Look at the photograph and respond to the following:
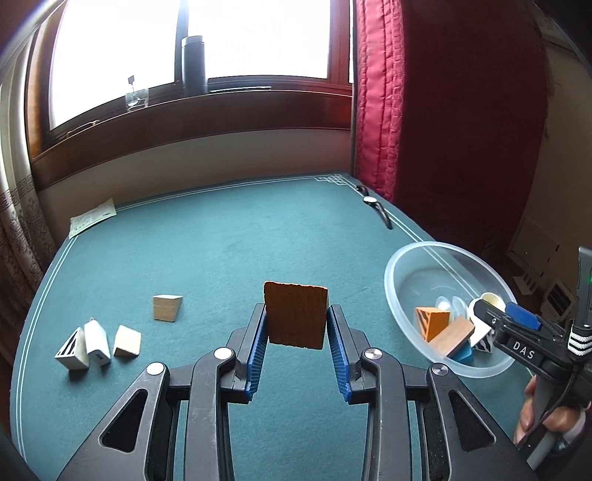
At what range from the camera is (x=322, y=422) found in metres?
0.15

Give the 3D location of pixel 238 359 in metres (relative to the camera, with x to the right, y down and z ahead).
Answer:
(-0.021, 0.040, 0.075)

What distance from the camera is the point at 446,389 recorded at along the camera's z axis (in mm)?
52

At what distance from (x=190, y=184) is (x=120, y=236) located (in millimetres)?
255

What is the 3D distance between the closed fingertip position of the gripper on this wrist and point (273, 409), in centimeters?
11.1

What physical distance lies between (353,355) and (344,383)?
0.01 m

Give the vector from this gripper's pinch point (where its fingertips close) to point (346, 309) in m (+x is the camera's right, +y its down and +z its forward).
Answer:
(0.059, 0.036, 0.125)

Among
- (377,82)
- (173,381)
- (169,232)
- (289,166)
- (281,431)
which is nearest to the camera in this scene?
(173,381)

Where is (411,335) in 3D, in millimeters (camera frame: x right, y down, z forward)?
(112, 83, 189)

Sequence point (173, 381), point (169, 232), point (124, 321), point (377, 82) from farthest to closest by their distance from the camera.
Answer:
point (377, 82) → point (169, 232) → point (124, 321) → point (173, 381)

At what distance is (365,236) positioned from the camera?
37.7 centimetres

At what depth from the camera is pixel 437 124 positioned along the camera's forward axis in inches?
15.44

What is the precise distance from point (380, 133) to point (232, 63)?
0.50 metres

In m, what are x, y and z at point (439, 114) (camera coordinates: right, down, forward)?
(0.330, -0.314, 0.377)

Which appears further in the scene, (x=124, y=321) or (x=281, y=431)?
(x=124, y=321)

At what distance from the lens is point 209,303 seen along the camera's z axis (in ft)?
0.83

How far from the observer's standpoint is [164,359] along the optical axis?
188 millimetres

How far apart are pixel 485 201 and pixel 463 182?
0.855ft

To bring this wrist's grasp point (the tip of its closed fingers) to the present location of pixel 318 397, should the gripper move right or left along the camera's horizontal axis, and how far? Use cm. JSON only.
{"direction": "right", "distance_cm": 2.0}

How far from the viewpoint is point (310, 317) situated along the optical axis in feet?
0.34

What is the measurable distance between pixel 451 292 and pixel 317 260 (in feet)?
0.69

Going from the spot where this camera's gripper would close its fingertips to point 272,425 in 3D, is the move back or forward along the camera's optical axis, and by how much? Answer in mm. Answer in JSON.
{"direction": "forward", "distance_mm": 20}

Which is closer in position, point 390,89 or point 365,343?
point 365,343

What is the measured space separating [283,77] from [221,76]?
0.653ft

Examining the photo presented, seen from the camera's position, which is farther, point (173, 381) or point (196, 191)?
point (196, 191)

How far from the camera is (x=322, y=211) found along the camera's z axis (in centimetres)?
43.9

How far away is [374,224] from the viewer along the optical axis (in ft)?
1.34
